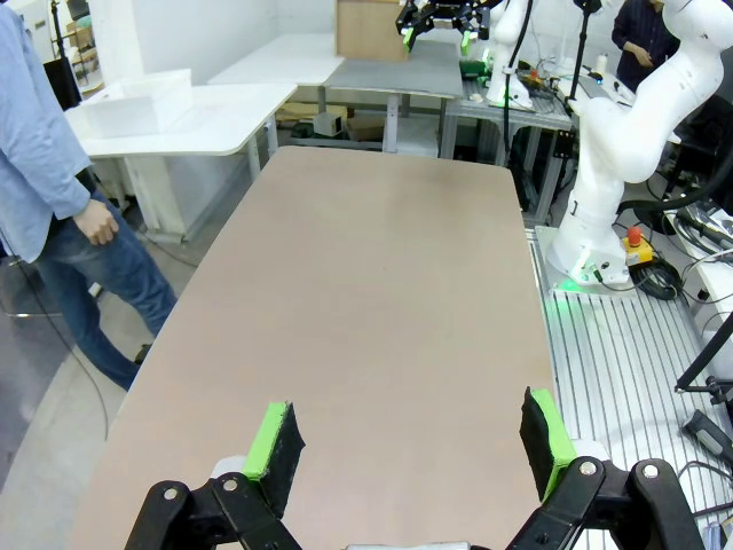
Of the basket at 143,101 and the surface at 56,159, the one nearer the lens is the surface at 56,159.
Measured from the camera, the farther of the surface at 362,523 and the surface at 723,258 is the surface at 723,258.
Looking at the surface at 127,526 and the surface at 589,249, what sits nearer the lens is the surface at 127,526.
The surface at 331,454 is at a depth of 472 millimeters.
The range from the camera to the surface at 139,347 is 1626 millimeters.
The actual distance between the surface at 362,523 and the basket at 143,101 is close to 1303 millimeters.
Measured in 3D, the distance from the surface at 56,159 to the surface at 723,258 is 1598 millimeters.
